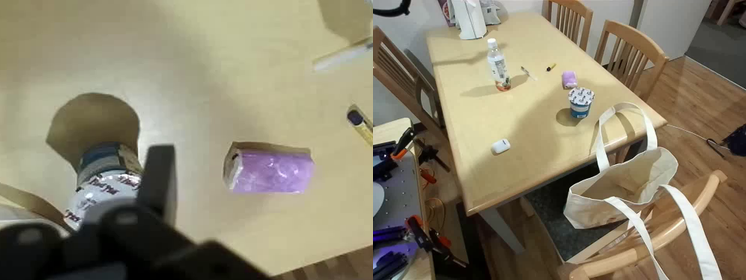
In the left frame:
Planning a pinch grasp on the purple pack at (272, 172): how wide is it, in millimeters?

around 65mm

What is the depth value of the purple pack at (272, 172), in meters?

around 0.706m

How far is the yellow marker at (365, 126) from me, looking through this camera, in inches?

around 29.0in

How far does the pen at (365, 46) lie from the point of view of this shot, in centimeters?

around 68.3cm

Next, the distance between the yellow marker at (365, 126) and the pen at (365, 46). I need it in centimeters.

around 11.7cm

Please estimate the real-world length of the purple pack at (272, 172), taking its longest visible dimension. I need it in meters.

around 0.121m

